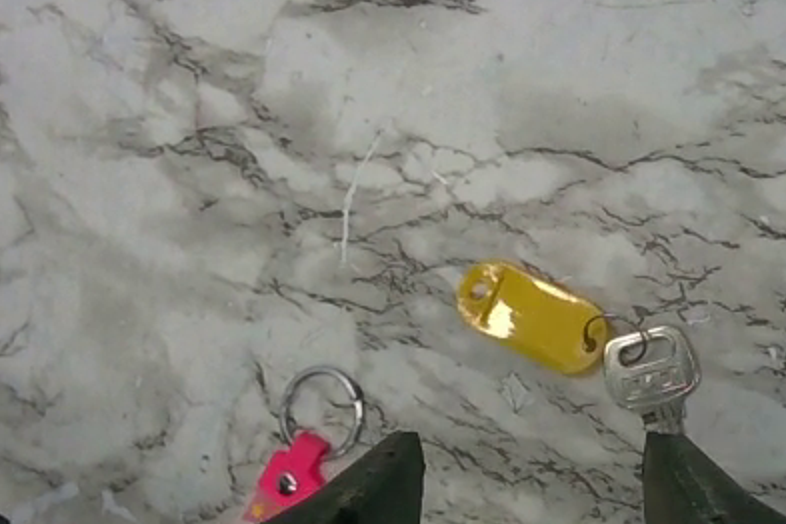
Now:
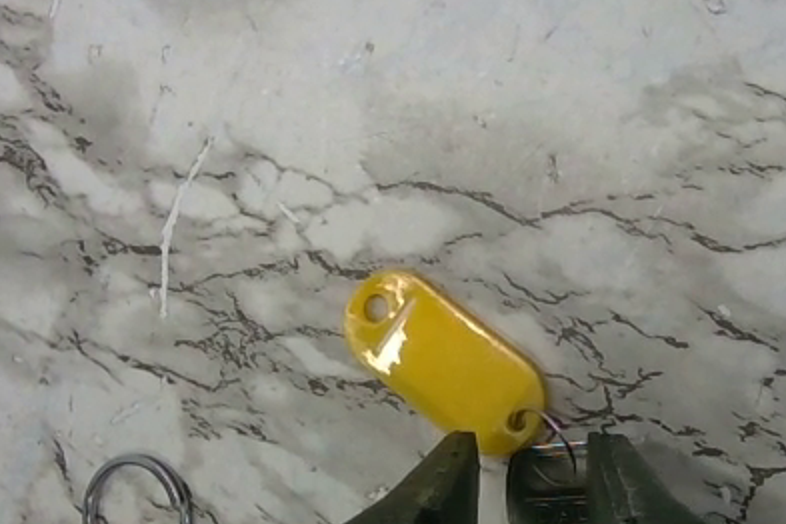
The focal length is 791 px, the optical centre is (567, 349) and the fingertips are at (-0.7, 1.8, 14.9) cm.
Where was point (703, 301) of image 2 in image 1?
[748, 213]
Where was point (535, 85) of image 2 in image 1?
[621, 73]
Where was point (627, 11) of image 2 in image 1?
[685, 18]
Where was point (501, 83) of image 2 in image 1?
[596, 74]
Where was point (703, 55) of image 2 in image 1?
[740, 44]
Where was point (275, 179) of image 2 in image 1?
[430, 154]
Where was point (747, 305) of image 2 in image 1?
[780, 213]
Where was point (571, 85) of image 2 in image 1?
[647, 71]
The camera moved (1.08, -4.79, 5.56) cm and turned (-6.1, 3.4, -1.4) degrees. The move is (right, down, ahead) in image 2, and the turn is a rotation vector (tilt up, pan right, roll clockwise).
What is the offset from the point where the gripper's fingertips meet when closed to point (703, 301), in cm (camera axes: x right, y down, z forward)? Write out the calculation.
Same point in image 1: (748, 213)
Lens distortion: small
Without the rotation = (748, 213) rotated by (6.1, -3.4, 1.4) degrees = (707, 131)
Parallax in y = 131 − 301 = -170 px
Pixels from centre = 131 − 349 = -218 px
Depth = (focal length × move down − pixels from centre × move ahead) ÷ parallax = (791 × (-4.79) − (-218) × 5.56) ÷ (-170) = (-3788.89 − (-1212.08)) ÷ (-170) = -2576.81 ÷ (-170) = 15.2 cm
Right of the camera = (x − centre x) × depth ÷ focal length = (703 − 567) × 15.2 ÷ 791 = 2.6 cm
Down from the camera = (y − centre y) × depth ÷ focal length = (301 − 349) × 15.2 ÷ 791 = -0.9 cm
From the fingertips = (right, down, depth) − fingertips = (2.6, -0.9, 15.2) − (-0.7, 1.8, 14.9) = (3.3, -2.7, 0.3) cm
Between the fingers? no
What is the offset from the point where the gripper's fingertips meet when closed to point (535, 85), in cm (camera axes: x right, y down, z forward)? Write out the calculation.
Same point in image 1: (621, 73)
Lens distortion: small
Without the rotation = (621, 73) rotated by (6.1, -3.4, 1.4) degrees = (583, -24)
Parallax in y = -24 − 85 = -109 px
Pixels from centre = -24 − 349 = -373 px
Depth = (focal length × move down − pixels from centre × move ahead) ÷ parallax = (791 × (-4.79) − (-373) × 5.56) ÷ (-109) = (-3788.89 − (-2073.88)) ÷ (-109) = -1715.01 ÷ (-109) = 15.7 cm
Right of the camera = (x − centre x) × depth ÷ focal length = (535 − 567) × 15.7 ÷ 791 = -0.6 cm
Down from the camera = (y − centre y) × depth ÷ focal length = (85 − 349) × 15.7 ÷ 791 = -5.2 cm
From the fingertips = (right, down, depth) − fingertips = (-0.6, -5.2, 15.7) − (-0.7, 1.8, 14.9) = (0.1, -7.0, 0.8) cm
Between the fingers? no
